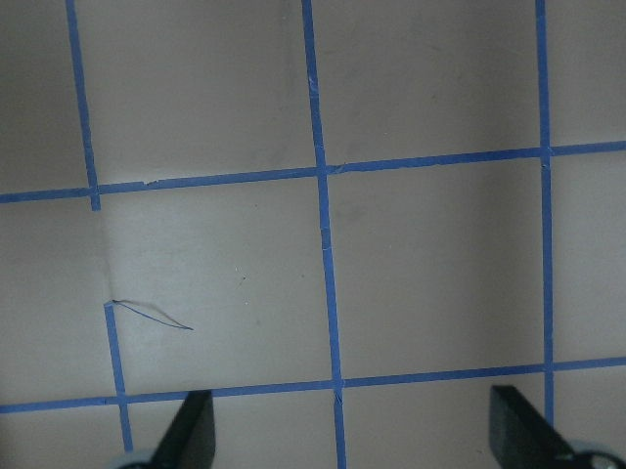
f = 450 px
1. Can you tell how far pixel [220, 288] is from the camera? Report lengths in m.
It's roughly 0.502 m from the lens.
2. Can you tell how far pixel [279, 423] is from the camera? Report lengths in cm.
It's 52.1 cm away.
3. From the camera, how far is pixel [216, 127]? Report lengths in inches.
It's about 19.0 in away.
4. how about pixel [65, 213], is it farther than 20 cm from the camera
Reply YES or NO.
YES
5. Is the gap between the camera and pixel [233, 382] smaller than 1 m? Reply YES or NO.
YES
